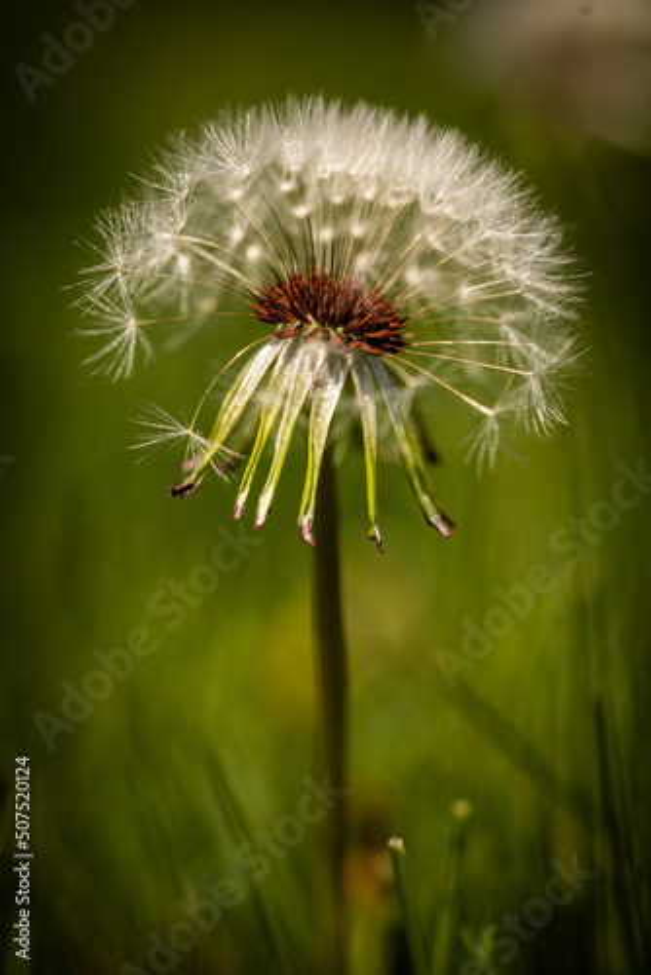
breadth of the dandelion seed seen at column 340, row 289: 4.5 centimetres.
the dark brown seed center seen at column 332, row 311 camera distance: 11.9 centimetres.
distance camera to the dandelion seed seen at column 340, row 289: 12.0 centimetres.
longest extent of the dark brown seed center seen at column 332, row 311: 1.3 centimetres.
